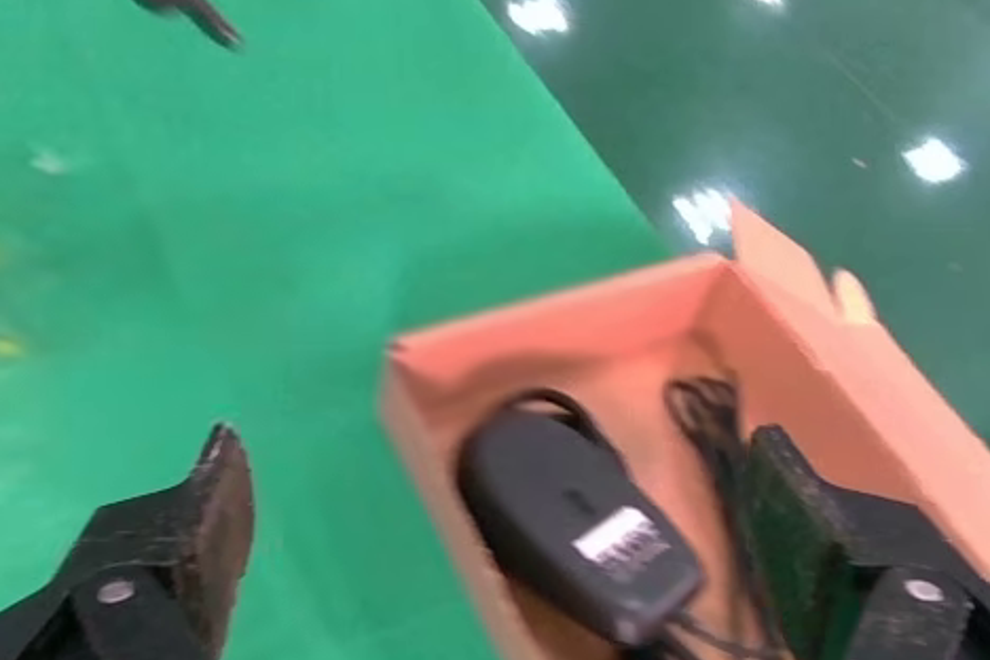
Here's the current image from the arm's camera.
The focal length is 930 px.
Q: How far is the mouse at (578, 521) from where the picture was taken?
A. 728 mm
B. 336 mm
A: B.
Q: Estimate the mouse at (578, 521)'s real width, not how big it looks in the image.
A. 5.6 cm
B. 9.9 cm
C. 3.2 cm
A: A.
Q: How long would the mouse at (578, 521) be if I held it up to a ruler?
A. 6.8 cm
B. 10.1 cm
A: B.
